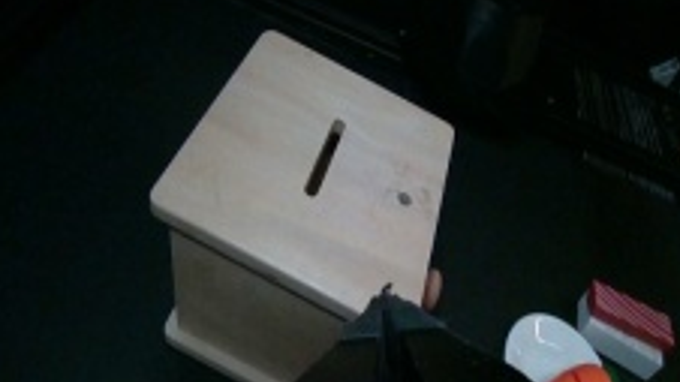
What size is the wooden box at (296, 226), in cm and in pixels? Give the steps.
Real size ≈ 14.3 cm
Edge pixels: (172, 160), (419, 293)
Apparent size = √((419 − 172)² + (293 − 160)²) = 281 px
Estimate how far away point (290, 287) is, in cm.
24.5
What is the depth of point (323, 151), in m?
0.296
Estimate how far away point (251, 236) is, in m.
0.245
